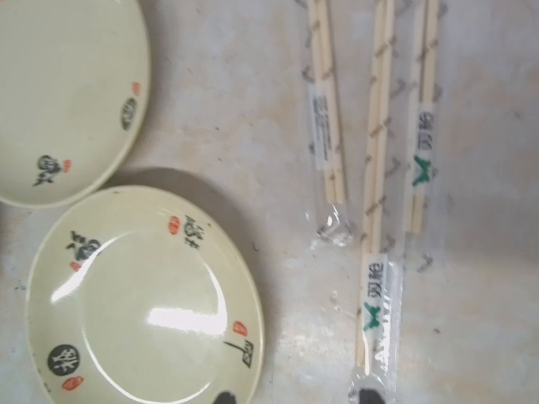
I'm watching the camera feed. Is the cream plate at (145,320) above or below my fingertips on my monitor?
The cream plate at (145,320) appears above the fingertips in the 2D image.
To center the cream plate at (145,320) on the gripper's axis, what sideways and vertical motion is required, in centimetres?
Move the gripper 9.4 centimetres to the left and 7.0 centimetres down.
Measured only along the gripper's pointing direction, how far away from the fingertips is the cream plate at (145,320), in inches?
3.8 inches forward.
